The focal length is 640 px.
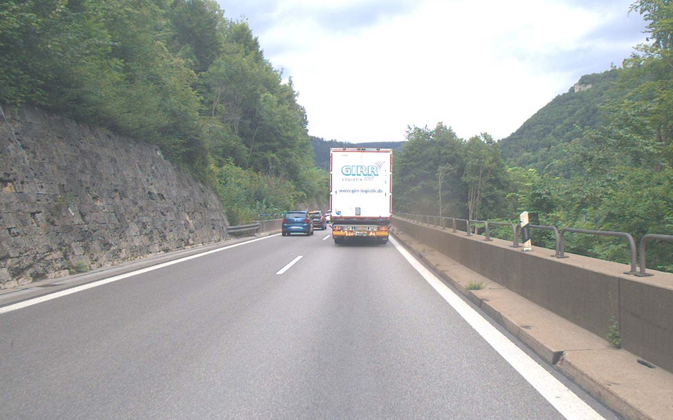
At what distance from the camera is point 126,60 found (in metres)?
26.1

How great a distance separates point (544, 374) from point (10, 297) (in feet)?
30.4

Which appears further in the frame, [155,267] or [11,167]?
[155,267]

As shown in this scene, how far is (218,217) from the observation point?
3131 cm

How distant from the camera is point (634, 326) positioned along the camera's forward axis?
616cm

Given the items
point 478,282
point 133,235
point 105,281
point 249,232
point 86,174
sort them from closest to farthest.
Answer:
point 478,282
point 105,281
point 86,174
point 133,235
point 249,232

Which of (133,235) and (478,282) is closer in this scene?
(478,282)

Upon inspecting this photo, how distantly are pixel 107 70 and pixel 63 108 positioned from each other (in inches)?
178

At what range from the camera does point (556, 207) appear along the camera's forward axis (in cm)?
2769

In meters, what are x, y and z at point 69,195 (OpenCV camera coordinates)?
(-6.68, -0.35, 16.17)

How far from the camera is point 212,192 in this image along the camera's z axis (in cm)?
3183

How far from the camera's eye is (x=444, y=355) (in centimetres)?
678

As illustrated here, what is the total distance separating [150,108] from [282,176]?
5219cm

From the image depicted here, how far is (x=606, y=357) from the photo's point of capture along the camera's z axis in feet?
19.7

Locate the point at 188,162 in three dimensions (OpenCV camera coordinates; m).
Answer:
(-6.82, -2.11, 29.49)

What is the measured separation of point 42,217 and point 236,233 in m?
20.1

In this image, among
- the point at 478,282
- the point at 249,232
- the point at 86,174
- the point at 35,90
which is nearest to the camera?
the point at 478,282

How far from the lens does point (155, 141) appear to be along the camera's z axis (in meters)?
24.9

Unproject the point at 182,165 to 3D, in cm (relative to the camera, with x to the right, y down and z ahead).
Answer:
(-668, -184, 2780)

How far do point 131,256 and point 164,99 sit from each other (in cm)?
1109

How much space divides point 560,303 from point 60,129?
13773 mm

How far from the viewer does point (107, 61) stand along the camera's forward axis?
2232 cm

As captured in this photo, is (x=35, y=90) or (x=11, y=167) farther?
(x=35, y=90)
